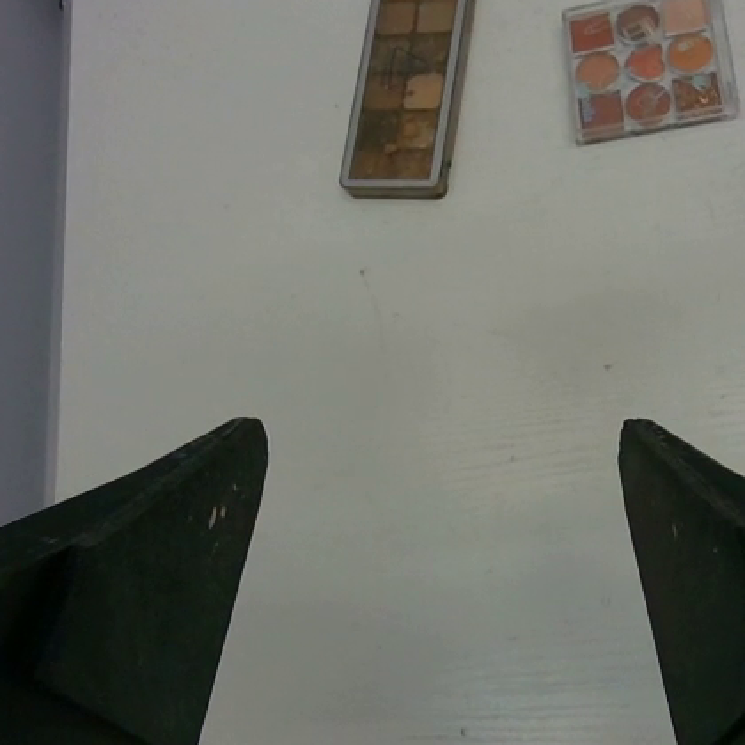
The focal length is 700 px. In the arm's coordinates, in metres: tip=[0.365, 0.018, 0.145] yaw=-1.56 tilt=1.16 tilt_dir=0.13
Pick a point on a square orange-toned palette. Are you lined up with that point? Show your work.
Square orange-toned palette: at (651, 59)
Going straight down, the gripper lands at: (548, 487)
Error right in the image ≈ 0.056 m
Error up in the image ≈ 0.185 m
Image right, in the arm's axes = (cos(yaw), sin(yaw)) = (cos(-1.56), sin(-1.56)) = (0.011, -1.000)
Image up, in the arm's axes = (-sin(yaw), cos(yaw)) = (1.000, 0.011)
Move = error right · image right + error up · image up = 0.056 · (0.011, -1.000) + 0.185 · (1.000, 0.011) = (0.186, -0.054) m
New position = tip + move = (0.365, 0.018) + (0.186, -0.054) = (0.551, -0.036) m
Length of the move = √(0.186² + (-0.054)²) = 0.194 m
Lined up (within 0.02 m)? 0.194 ≥ 0.02, so no
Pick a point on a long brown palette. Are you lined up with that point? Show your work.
Long brown palette: at (410, 73)
Going straight down, the gripper lands at: (548, 487)
Error right in the image ≈ -0.057 m
Error up in the image ≈ 0.198 m
Image right, in the arm's axes = (cos(yaw), sin(yaw)) = (cos(-1.56), sin(-1.56)) = (0.011, -1.000)
Image up, in the arm's axes = (-sin(yaw), cos(yaw)) = (1.000, 0.011)
Move = error right · image right + error up · image up = -0.057 · (0.011, -1.000) + 0.198 · (1.000, 0.011) = (0.197, 0.059) m
New position = tip + move = (0.365, 0.018) + (0.197, 0.059) = (0.562, 0.077) m
Length of the move = √(0.197² + 0.059²) = 0.206 m
Lined up (within 0.02 m)? 0.206 ≥ 0.02, so no
